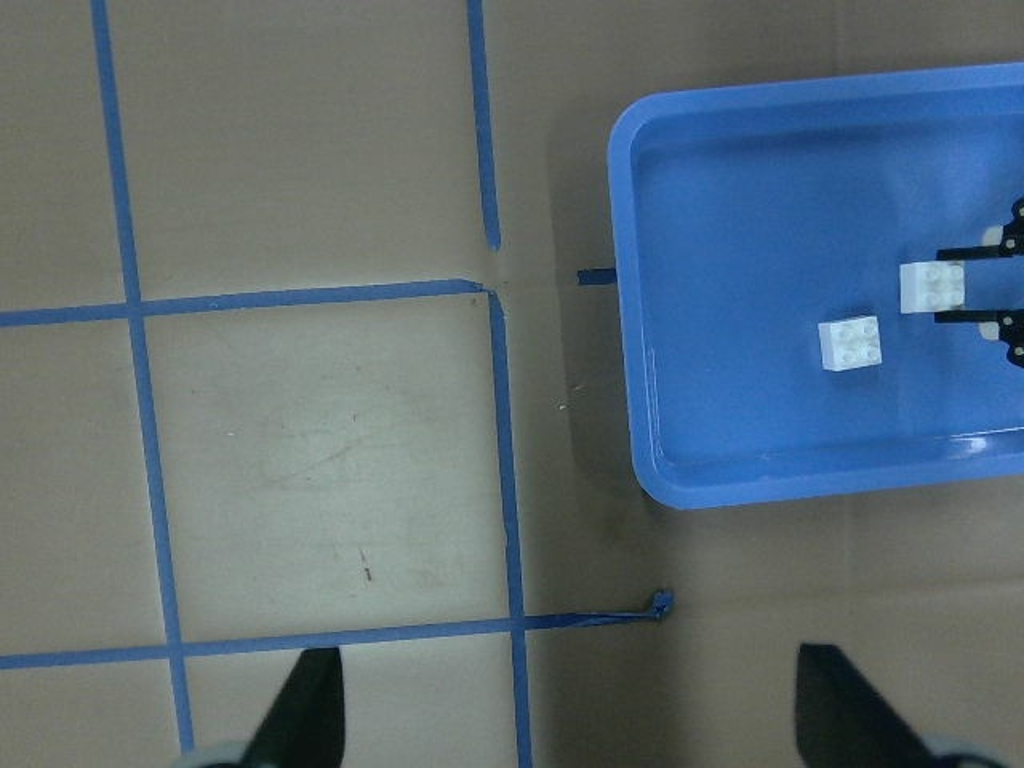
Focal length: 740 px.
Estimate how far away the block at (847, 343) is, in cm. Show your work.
Real size ≈ 3.6 cm
Edge pixels: (822, 348), (878, 339)
Size in pixels = √((878 - 822)² + (348 - 339)²) = 57 px
Distance from the camera = focal length · real size / size in pixels = 740 · 3.6 / 57 = 46.7 cm
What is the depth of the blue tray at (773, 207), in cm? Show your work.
Real size ≈ 26.5 cm
Edge pixels: (813, 80), (847, 491)
Size in pixels = √((847 - 813)² + (491 - 80)²) = 412 px
Distance from the camera = focal length · real size / size in pixels = 740 · 26.5 / 412 = 47.6 cm
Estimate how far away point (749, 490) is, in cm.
49.1
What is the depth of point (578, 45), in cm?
48.5
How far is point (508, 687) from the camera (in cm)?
53.2
